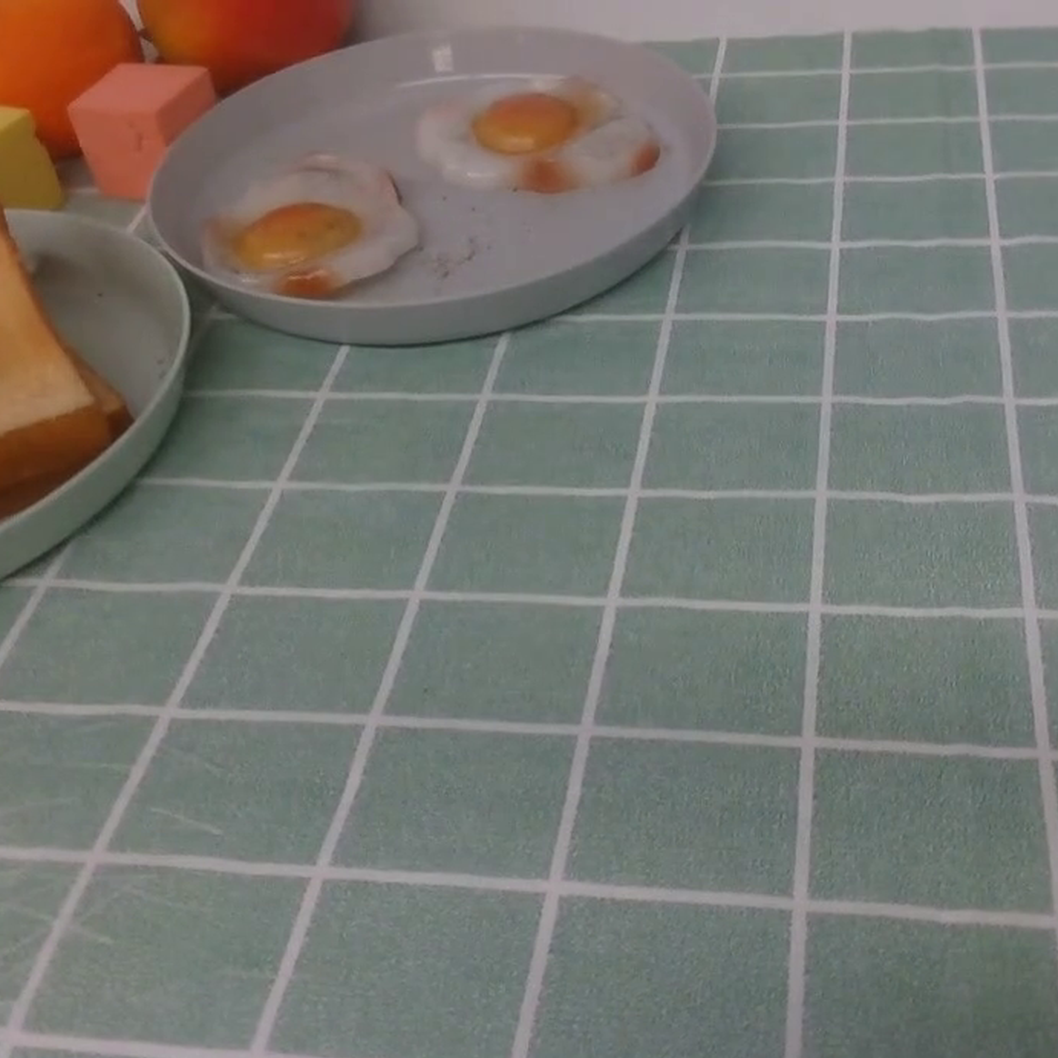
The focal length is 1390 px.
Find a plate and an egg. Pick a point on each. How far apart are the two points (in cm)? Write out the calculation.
Plate: at (522, 250), depth: about 44.0 cm
Egg: at (536, 135), depth: about 48.3 cm
Offset in the image plane: about 5.0 cm
Depth offset = 48.3 - 44.0 = 4.3 cm
Distance = sqrt(offset in the image plane^2 + depth offset^2) = sqrt(5.0^2 + 4.3^2) = 6.6 cm
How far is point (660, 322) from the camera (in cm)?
41.0
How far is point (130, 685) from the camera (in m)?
0.324
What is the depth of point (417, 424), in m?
0.386
